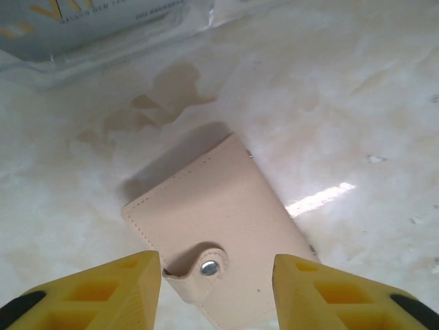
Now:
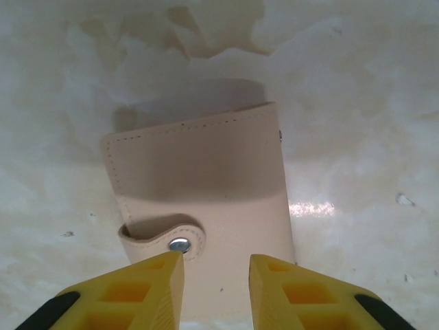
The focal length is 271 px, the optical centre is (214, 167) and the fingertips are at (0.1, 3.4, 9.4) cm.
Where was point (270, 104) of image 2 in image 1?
[231, 135]
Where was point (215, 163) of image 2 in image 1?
[208, 196]
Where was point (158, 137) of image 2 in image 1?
[160, 193]
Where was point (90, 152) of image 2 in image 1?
[117, 224]
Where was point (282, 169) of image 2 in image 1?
[261, 178]
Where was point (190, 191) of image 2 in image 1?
[199, 223]
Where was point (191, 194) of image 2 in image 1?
[201, 226]
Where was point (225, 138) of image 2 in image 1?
[208, 174]
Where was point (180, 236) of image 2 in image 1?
[206, 260]
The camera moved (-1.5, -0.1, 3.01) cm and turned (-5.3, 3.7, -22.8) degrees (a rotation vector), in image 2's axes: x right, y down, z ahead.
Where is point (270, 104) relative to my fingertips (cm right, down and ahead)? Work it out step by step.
In image 1: (231, 135)
Lens distortion: small
Corrected for the turn = (231, 135) rotated by (5.3, -3.7, 22.8) degrees = (230, 116)
Disparity in x = 230 - 270 = -40 px
Pixels from centre = 230 - 214 = 16 px
Depth = (focal length * move right - pixels from centre * move ahead) / disparity = (271 * (-1.5) - 16 * 3.01) / (-40) = (-406.5 - 48.16) / (-40) = -454.66 / (-40) = 11.4 cm
Right of the camera = (x - centre x) * depth / focal length = (270 - 214) * 11.4 / 271 = 2.4 cm
Down from the camera = (y - centre y) * depth / focal length = (104 - 167) * 11.4 / 271 = -2.7 cm
From the fingertips = (right, down, depth) - fingertips = (2.4, -2.7, 11.4) - (0.1, 3.4, 9.4) = (2.3, -6.1, 2.0) cm
Between the fingers? no
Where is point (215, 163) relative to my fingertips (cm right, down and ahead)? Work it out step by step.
In image 1: (208, 196)
Lens distortion: small
Corrected for the turn = (208, 196) rotated by (5.3, -3.7, 22.8) degrees = (185, 164)
Disparity in x = 185 - 215 = -30 px
Pixels from centre = 185 - 214 = -29 px
Depth = (focal length * move right - pixels from centre * move ahead) / disparity = (271 * (-1.5) - (-29) * 3.01) / (-30) = (-406.5 - (-87.29)) / (-30) = -319.21 / (-30) = 10.6 cm
Right of the camera = (x - centre x) * depth / focal length = (215 - 214) * 10.6 / 271 = 0.0 cm
Down from the camera = (y - centre y) * depth / focal length = (163 - 167) * 10.6 / 271 = -0.2 cm
From the fingertips = (right, down, depth) - fingertips = (0.0, -0.2, 10.6) - (0.1, 3.4, 9.4) = (-0.1, -3.6, 1.2) cm
Between the fingers? no
